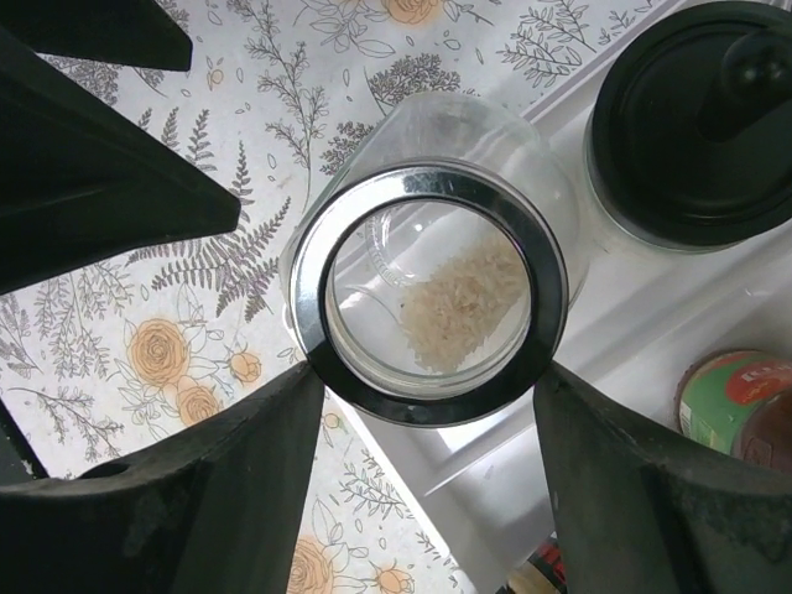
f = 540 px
How much more must the gripper move forward for its fingers to be level with the tray at (x=670, y=306)?
=> 7.3 cm
Sideways distance, fingertips to the tray at (x=670, y=306)?
=> Right: 11.0 cm
